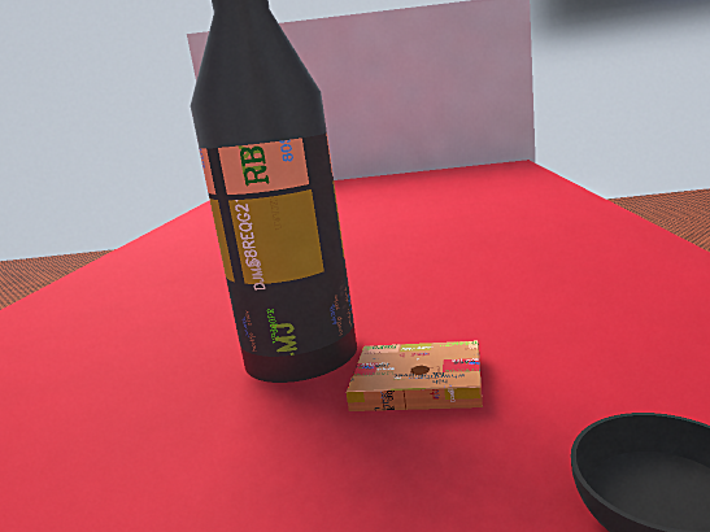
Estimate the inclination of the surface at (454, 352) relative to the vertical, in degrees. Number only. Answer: 90
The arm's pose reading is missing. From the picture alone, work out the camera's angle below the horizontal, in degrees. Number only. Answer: 17
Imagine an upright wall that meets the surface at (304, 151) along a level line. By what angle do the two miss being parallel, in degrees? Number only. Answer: 0
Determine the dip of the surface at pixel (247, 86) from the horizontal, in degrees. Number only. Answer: 65
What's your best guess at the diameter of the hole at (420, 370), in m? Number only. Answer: 0.009
